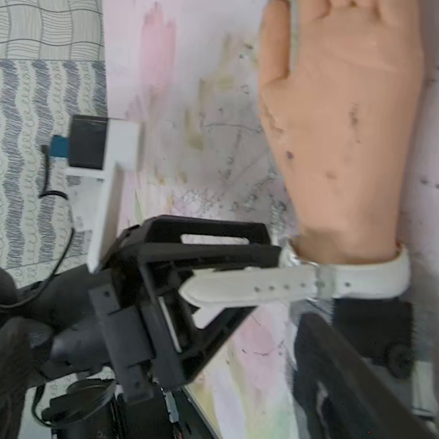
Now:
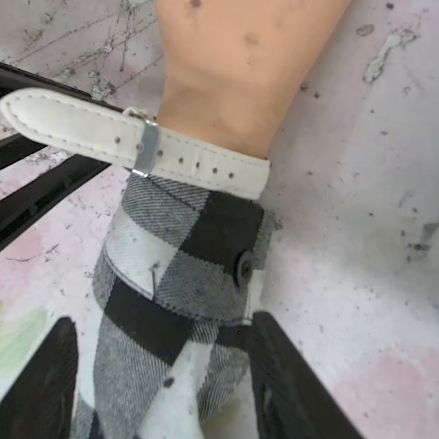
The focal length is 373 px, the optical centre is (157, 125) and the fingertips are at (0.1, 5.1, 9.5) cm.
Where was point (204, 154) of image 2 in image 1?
[319, 274]
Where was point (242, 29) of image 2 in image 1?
[323, 168]
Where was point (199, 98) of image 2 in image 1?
[312, 225]
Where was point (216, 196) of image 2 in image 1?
[342, 302]
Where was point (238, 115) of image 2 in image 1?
[342, 233]
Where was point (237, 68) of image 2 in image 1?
[329, 199]
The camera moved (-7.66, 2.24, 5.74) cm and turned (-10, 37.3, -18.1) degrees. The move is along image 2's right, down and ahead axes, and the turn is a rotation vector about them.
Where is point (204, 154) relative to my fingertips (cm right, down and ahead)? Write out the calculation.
In image 1: (319, 274)
Lens distortion: small
Without the rotation = (319, 274) rotated by (10, -37.3, 18.1) degrees = (26, 201)
Shift in x = 26 - 204 = -178 px
Pixels from centre = 26 - 157 = -131 px
Depth = (focal length · move right - pixels from centre · move ahead) / shift = (373 · (-7.66) - (-131) · 5.74) / (-178) = (-2857.18 - (-751.94)) / (-178) = -2105.24 / (-178) = 11.8 cm
Right of the camera = (x - centre x) · depth / focal length = (204 - 157) · 11.8 / 373 = 1.5 cm
Down from the camera = (y - centre y) · depth / focal length = (154 - 125) · 11.8 / 373 = 0.9 cm
Offset = (right, down, depth) - fingertips = (1.5, 0.9, 11.8) - (0.1, 5.1, 9.5) = (1.4, -4.2, 2.3) cm
If I closed now, would that point be between the fingertips? no
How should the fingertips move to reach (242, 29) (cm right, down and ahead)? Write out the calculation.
In image 1: (323, 168)
Lens distortion: small
Without the rotation = (323, 168) rotated by (10, -37.3, 18.1) degrees = (62, 109)
Shift in x = 62 - 242 = -180 px
Pixels from centre = 62 - 157 = -95 px
Depth = (focal length · move right - pixels from centre · move ahead) / shift = (373 · (-7.66) - (-95) · 5.74) / (-180) = (-2857.18 - (-545.3)) / (-180) = -2311.88 / (-180) = 12.8 cm
Right of the camera ≈ 2.9 cm
Down from the camera ≈ -3.1 cm
Offset = (right, down, depth) - fingertips = (2.9, -3.1, 12.8) - (0.1, 5.1, 9.5) = (2.8, -8.2, 3.3) cm
If I closed now, would that point be between the fingertips? no
